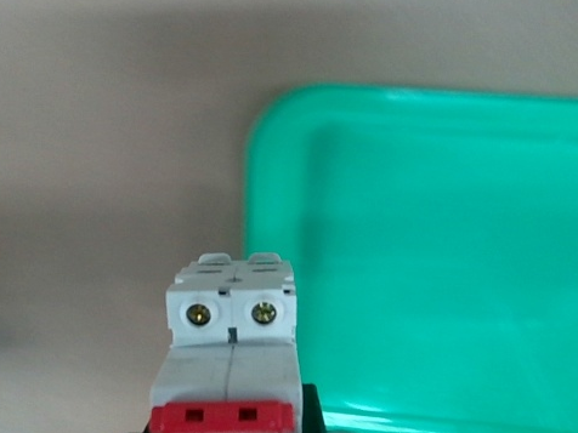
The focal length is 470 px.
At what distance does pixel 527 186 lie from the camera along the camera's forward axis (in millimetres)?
243

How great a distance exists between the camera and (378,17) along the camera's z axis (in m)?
0.21

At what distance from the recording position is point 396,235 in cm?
25.9

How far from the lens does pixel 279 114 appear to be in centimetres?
21.7

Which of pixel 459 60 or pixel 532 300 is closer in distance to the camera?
pixel 459 60

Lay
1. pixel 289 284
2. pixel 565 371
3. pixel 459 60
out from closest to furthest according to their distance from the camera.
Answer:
pixel 289 284
pixel 459 60
pixel 565 371

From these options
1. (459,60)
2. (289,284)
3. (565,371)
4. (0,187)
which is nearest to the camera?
(289,284)

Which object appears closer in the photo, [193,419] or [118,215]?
[193,419]

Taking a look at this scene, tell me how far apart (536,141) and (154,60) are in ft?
0.62

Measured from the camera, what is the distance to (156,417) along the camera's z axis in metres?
0.11

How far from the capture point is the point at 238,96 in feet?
0.77

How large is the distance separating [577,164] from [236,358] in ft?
0.67

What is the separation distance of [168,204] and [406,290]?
14.4cm

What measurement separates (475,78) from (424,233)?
82 millimetres

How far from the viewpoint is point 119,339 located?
303mm

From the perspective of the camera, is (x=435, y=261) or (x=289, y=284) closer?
(x=289, y=284)

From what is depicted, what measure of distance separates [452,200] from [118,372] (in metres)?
0.24

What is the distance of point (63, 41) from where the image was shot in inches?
8.94

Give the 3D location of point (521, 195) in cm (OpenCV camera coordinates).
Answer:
(11.9, -1.0, 24.5)

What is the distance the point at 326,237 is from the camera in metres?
0.26

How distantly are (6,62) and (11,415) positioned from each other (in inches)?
10.43

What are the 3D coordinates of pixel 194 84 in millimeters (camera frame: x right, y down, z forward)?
(-46, -65, 232)

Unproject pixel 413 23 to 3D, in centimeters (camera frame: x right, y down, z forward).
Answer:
(5.5, -8.6, 21.5)
